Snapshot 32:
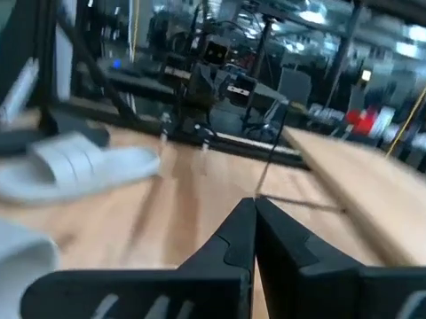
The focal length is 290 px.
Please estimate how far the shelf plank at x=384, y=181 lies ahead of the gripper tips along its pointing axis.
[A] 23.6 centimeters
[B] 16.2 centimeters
A

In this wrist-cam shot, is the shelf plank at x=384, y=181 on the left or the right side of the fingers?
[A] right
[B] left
A

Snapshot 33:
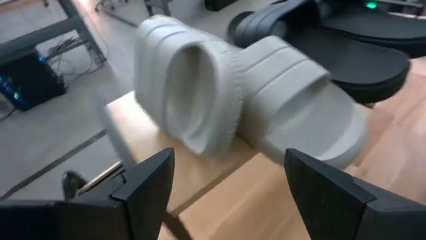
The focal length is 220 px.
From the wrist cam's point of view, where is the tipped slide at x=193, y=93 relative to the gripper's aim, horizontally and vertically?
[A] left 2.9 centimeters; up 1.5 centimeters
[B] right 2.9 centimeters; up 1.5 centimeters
A

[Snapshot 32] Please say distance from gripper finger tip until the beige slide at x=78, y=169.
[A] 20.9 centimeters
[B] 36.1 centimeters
B

